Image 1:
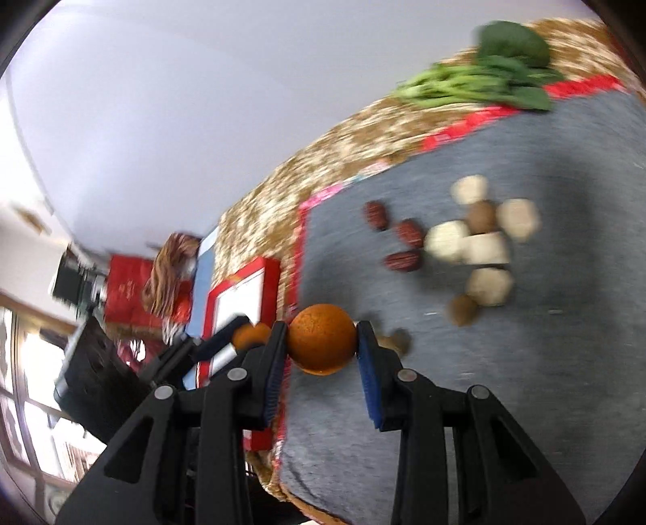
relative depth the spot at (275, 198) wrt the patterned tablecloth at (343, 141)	10 cm.
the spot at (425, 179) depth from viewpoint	19 cm.
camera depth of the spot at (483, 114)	14 cm.
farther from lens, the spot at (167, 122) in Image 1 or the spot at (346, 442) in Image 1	The spot at (167, 122) in Image 1.
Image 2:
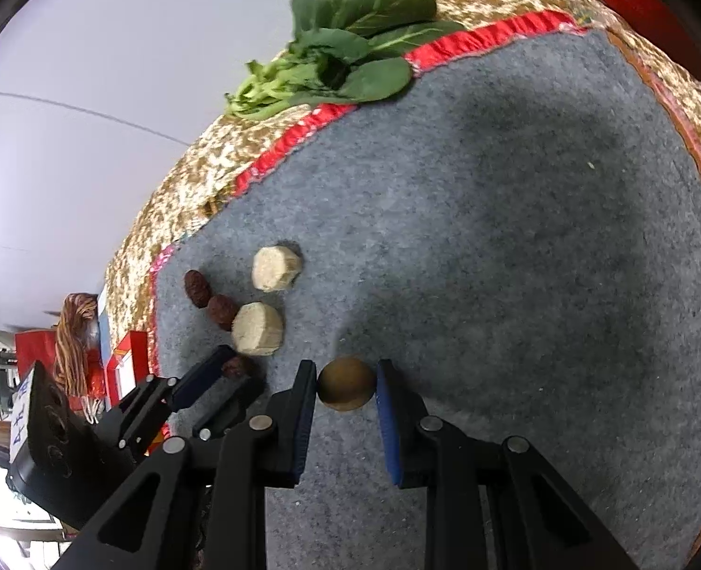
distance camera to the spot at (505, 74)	8 cm.
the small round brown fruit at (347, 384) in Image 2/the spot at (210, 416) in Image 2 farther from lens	The spot at (210, 416) in Image 2.
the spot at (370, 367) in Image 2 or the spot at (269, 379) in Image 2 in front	The spot at (370, 367) in Image 2.
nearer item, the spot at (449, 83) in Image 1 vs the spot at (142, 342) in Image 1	The spot at (449, 83) in Image 1.
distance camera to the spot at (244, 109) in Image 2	20 cm.
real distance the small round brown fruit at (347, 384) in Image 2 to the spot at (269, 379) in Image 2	7 cm.
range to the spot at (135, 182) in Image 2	29 cm.
